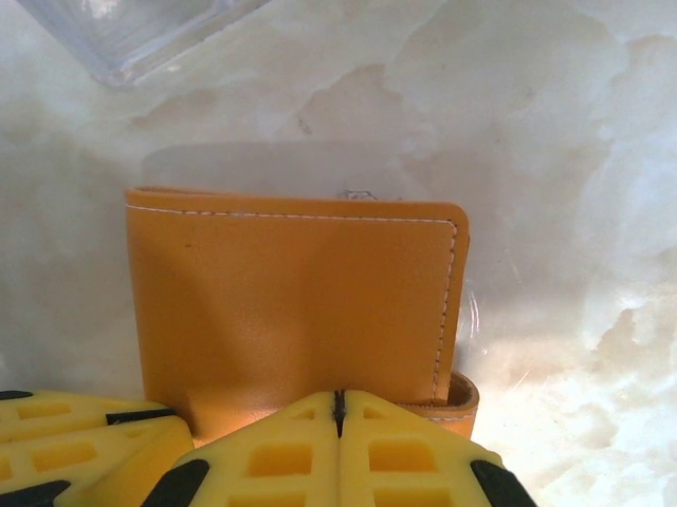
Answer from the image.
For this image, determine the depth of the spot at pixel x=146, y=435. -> I'd estimate 3.4 inches.
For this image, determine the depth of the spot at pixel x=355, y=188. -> I'd estimate 3.9 inches.
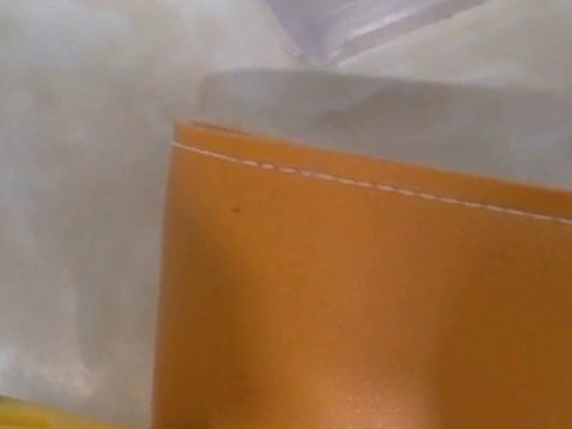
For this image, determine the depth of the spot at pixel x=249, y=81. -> I'd estimate 4.9 inches.
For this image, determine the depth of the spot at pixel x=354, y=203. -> I'd estimate 4.1 inches.
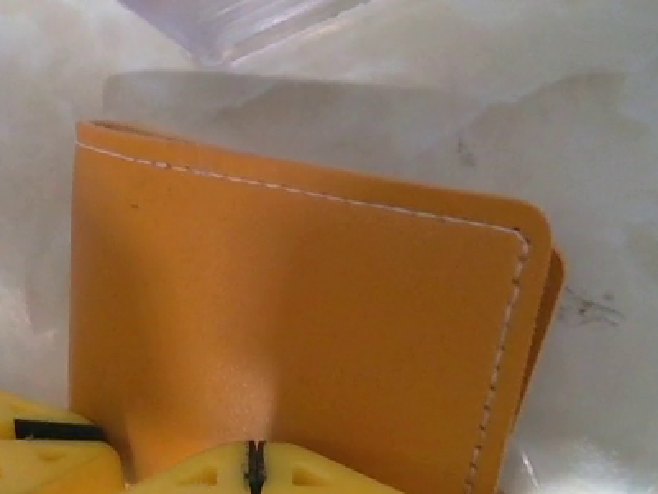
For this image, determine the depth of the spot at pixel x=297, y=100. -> I'd estimate 3.9 inches.
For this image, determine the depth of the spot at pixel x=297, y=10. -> I'd estimate 3.8 inches.
